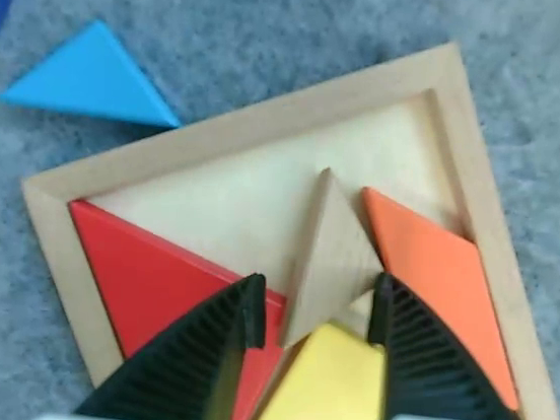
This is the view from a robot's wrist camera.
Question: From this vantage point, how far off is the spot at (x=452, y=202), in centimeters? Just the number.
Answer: 12.8

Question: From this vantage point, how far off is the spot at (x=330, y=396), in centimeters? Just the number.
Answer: 12.5

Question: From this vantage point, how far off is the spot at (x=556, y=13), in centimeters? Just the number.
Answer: 12.7

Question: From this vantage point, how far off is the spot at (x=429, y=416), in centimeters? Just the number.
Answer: 7.9

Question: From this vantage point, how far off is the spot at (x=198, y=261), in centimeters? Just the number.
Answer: 12.5

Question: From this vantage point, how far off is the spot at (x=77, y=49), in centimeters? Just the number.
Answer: 11.8

